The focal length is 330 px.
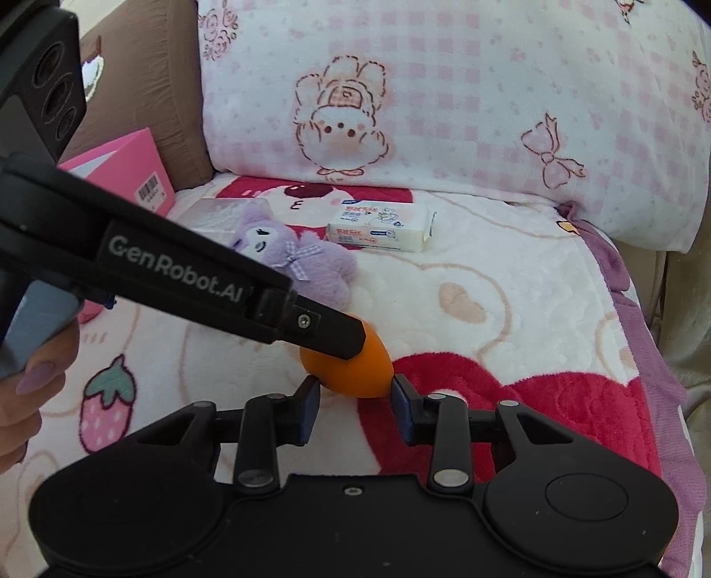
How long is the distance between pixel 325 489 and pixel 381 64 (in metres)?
0.334

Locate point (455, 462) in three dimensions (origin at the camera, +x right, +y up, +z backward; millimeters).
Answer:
(22, -32, -61)

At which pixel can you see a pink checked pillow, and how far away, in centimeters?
(466,89), 24.7 centimeters

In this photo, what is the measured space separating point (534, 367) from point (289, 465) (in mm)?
148

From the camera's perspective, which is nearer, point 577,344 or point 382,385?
point 382,385

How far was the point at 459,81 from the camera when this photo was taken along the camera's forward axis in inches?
9.61

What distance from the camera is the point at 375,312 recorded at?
0.219 meters

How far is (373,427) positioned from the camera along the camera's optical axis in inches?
6.43

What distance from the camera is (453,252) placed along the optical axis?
0.249 meters

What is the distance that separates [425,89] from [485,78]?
2.38 inches

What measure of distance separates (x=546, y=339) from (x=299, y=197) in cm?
26.9

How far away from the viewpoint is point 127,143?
0.261 m

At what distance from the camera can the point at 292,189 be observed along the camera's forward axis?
1.135 ft

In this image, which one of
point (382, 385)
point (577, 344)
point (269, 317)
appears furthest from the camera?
point (577, 344)

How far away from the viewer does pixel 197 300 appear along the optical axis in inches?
2.75

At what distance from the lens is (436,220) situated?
0.917 ft

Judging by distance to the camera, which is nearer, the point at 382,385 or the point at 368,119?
the point at 382,385

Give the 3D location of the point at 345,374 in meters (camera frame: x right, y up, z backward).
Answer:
(-0.003, -0.029, -0.143)
